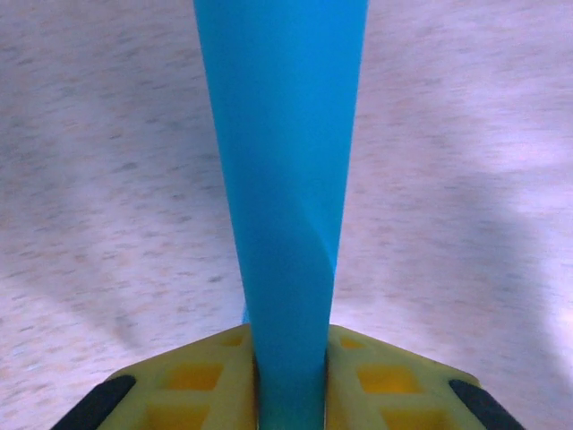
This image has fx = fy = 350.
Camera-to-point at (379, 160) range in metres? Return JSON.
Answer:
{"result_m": 0.214}
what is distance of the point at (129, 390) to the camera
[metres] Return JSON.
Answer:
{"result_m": 0.060}
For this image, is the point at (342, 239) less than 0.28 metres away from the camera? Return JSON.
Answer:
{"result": true}
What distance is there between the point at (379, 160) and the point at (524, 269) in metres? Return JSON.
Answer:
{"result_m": 0.136}
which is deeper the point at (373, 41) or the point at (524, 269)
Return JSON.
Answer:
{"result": "point at (524, 269)"}
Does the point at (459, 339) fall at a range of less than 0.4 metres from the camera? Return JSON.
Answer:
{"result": true}
